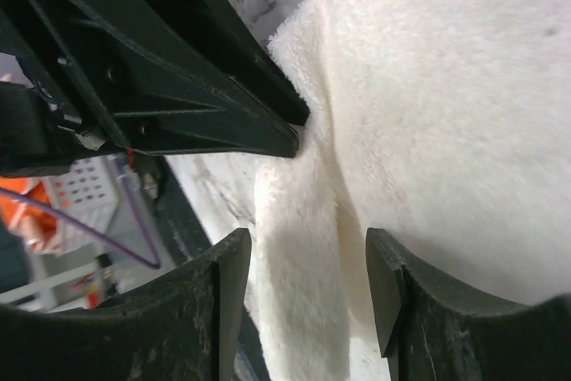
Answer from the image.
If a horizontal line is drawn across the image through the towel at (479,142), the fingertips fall below it.
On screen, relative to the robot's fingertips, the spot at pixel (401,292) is lower.
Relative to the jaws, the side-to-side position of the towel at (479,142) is 2 in right.
